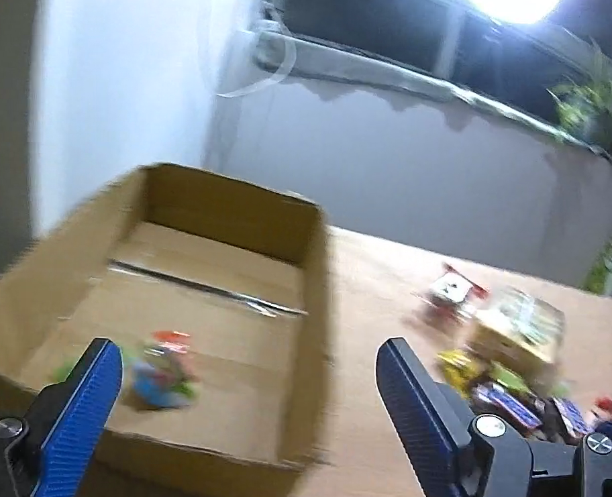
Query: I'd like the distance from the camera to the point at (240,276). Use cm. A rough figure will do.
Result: Close to 34cm.
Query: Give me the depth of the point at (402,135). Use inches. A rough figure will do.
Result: Depth: 33in.
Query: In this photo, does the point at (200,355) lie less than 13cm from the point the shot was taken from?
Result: No
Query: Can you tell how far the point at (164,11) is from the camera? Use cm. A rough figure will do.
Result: About 33cm from the camera.
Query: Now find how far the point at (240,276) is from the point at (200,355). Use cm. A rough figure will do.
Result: It's about 10cm.
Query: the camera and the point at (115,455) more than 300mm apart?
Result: No
